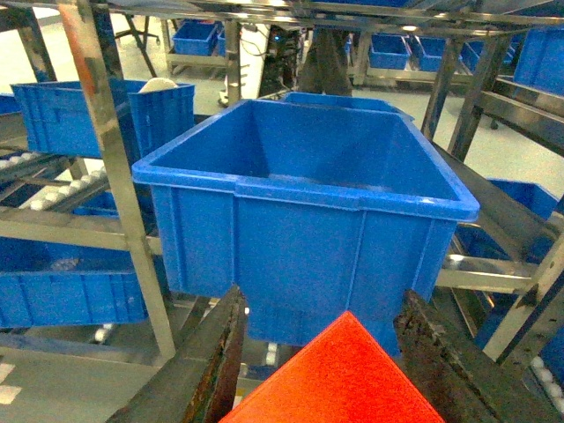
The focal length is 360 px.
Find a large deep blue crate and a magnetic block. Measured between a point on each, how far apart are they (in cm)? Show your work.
Large deep blue crate: pixel (308, 221), depth ~ 36.3 cm
Magnetic block: pixel (339, 383), depth ~ 6.3 cm
Gap across the image ~ 2.9 cm
Depth gap = 36.3 - 6.3 = 30.0 cm
Straight-line distance = sqrt(gap across the image**2 + depth gap**2) = sqrt(2.9**2 + 30.0**2) = 30.1 cm
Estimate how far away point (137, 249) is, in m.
0.59
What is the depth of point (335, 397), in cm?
6.1
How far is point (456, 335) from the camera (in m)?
0.08
